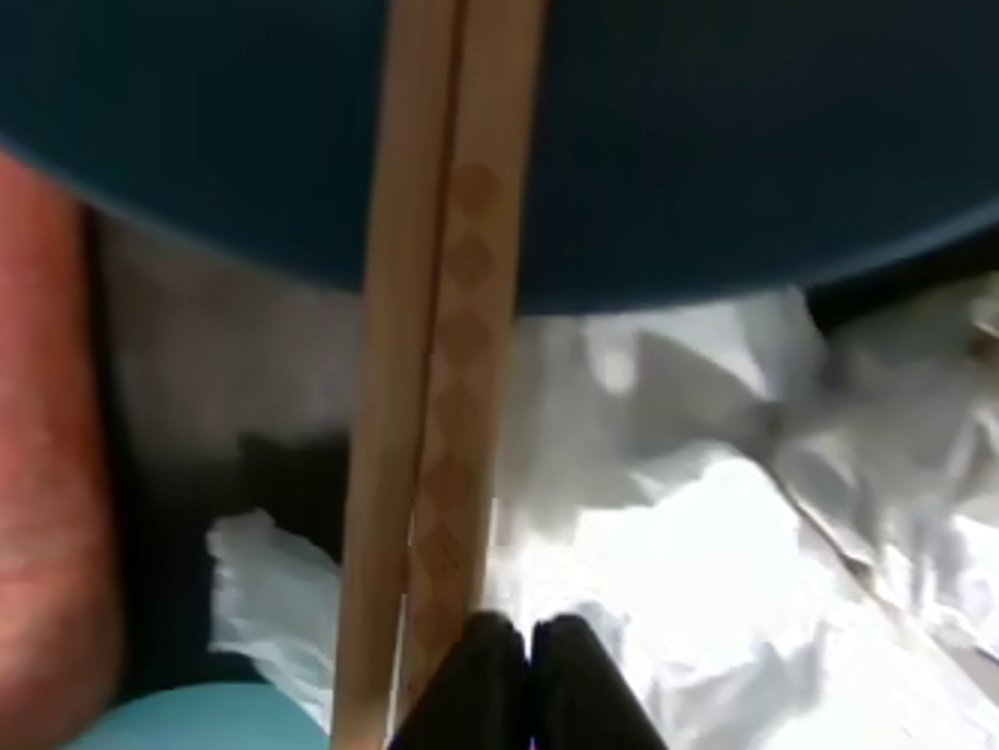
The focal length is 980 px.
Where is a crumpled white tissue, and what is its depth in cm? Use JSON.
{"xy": [811, 559], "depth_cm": 12.0}
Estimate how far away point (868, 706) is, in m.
0.122
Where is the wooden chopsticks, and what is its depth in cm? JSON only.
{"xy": [442, 289], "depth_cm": 9.4}
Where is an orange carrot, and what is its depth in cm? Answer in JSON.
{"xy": [1, 439], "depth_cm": 13.5}
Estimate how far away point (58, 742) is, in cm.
14.7
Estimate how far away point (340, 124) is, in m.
0.121
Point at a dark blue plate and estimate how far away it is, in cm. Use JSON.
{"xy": [811, 19], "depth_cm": 12.2}
